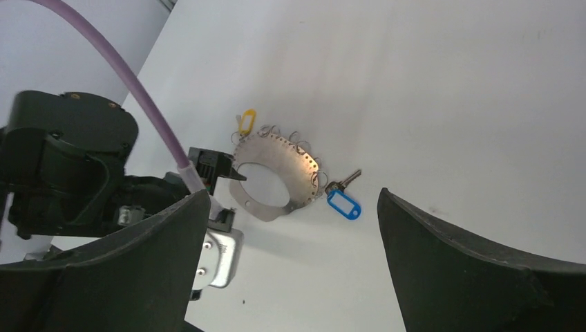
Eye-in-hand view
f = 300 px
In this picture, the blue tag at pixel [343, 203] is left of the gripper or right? Right
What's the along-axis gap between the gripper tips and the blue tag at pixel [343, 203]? Roughly 117 millimetres
